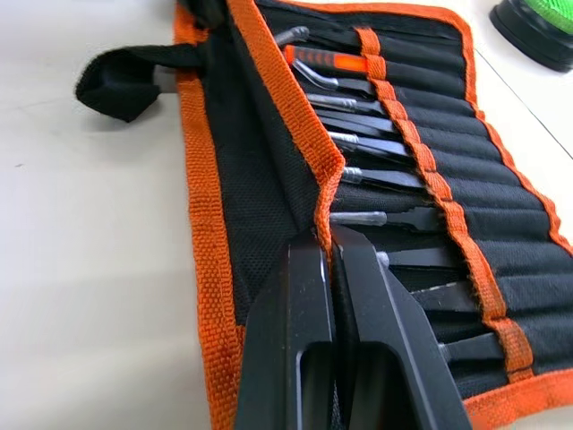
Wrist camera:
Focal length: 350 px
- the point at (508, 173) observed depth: 18.0cm
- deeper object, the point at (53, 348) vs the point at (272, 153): the point at (272, 153)
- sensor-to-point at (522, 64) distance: 29.7cm
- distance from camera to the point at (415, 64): 20.1cm
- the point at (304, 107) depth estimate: 11.9cm
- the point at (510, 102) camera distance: 24.3cm
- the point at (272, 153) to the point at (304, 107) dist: 2.0cm
